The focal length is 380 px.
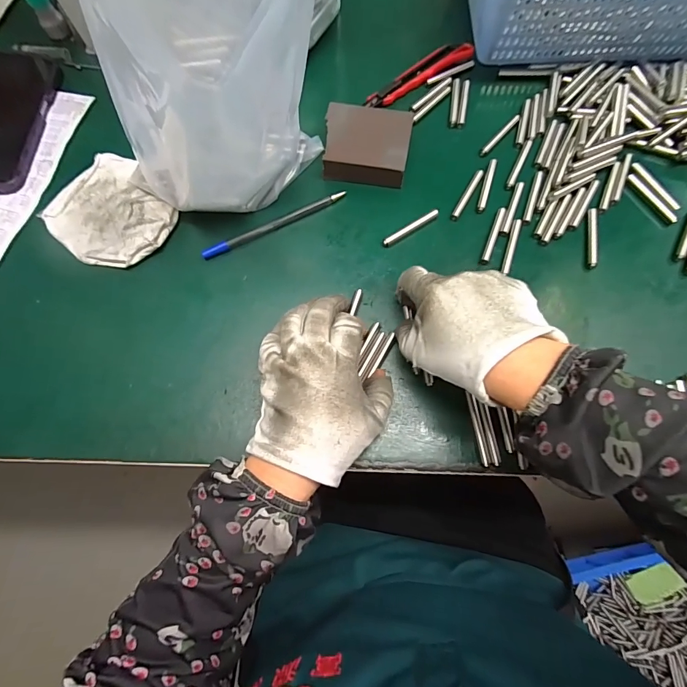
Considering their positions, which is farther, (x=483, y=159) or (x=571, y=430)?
(x=483, y=159)

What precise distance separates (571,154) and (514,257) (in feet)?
0.413

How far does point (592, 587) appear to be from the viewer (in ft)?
2.684

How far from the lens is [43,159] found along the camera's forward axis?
15.34 inches

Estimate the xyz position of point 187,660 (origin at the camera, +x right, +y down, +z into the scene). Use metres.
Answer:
(-0.092, 0.188, 0.227)

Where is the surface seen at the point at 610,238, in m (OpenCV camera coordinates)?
(0.237, -0.093, 0.341)

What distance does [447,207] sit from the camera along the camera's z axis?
13.96 inches

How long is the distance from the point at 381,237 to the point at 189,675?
0.343m

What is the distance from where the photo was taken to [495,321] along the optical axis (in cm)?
22.6

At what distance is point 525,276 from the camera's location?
33.3cm

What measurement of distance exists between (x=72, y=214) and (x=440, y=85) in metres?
0.389

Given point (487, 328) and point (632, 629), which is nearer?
point (487, 328)

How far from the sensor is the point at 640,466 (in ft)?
0.578

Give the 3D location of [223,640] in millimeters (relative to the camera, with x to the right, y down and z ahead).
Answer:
(-76, 188, 243)

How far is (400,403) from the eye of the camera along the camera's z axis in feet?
0.991

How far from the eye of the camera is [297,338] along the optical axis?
27.4 cm

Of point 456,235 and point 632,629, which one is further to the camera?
point 632,629

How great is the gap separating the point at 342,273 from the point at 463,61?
27.6 centimetres

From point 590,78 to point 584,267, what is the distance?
0.698ft

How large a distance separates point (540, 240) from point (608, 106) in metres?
0.166

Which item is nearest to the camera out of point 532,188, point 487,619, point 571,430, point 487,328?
point 571,430

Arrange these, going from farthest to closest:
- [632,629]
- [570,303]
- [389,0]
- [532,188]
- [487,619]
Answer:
[632,629] > [389,0] > [532,188] > [570,303] > [487,619]

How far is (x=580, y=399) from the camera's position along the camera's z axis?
184 mm
